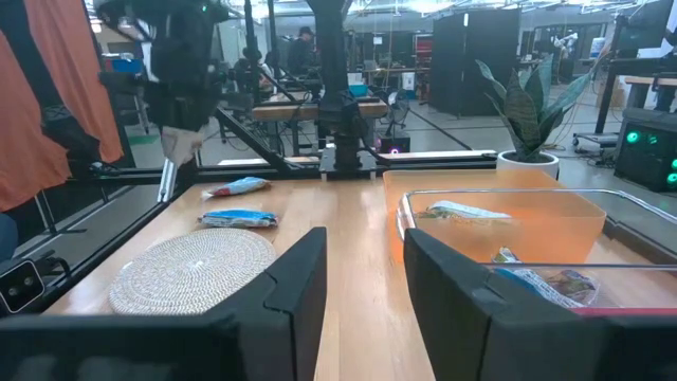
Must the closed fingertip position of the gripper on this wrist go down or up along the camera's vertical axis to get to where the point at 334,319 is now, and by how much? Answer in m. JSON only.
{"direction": "down", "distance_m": 0.110}

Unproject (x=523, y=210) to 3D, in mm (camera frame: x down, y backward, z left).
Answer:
(25, -456, -248)

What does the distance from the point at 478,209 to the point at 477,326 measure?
41.2cm

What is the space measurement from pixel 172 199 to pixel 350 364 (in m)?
0.520

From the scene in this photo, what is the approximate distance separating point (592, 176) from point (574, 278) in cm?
275.2

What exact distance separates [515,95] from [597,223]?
24.7 centimetres

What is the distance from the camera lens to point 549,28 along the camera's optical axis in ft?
12.764

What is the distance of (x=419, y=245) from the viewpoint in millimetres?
91

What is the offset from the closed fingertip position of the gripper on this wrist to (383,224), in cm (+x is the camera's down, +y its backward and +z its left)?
(3.4, -42.6, -6.1)

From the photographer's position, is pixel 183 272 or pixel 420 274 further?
pixel 183 272

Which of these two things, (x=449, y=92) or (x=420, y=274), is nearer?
(x=420, y=274)

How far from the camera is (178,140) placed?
429 millimetres

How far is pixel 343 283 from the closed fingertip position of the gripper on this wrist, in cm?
30.3

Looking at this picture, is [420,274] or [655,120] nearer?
[420,274]

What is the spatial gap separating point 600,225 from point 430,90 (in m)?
4.541

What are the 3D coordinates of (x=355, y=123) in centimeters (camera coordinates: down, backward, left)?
(-13.8, -69.9, -3.8)

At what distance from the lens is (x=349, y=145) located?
732 millimetres

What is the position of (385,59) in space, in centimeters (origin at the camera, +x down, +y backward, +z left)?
(-157.4, -410.7, -58.0)

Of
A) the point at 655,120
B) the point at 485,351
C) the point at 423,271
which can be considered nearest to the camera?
the point at 485,351

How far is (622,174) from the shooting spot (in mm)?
2450

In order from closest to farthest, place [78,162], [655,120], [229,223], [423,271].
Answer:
[423,271] < [229,223] < [78,162] < [655,120]

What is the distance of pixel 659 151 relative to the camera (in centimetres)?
218.4

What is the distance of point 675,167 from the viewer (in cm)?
206.7

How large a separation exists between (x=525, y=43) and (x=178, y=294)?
4.718 metres

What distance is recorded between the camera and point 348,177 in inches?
28.91

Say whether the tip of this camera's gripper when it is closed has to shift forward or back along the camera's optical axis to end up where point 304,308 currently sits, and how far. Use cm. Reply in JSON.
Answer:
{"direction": "back", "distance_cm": 4.2}

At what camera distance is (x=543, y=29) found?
3910 millimetres
